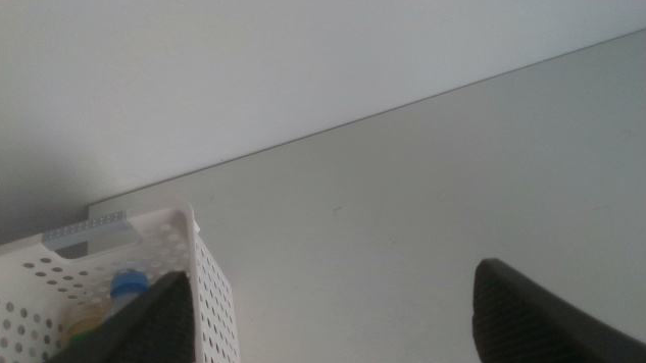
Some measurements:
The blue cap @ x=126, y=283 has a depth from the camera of 16.6 inches.
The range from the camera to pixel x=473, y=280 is 17.6 inches.
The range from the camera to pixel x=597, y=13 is 21.3 inches.
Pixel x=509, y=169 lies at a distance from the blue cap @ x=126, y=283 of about 16.1 inches.
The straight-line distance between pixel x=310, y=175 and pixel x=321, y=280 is 5.4 inches.
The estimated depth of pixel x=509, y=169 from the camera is 20.2 inches.
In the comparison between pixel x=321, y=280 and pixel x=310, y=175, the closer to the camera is pixel x=321, y=280.
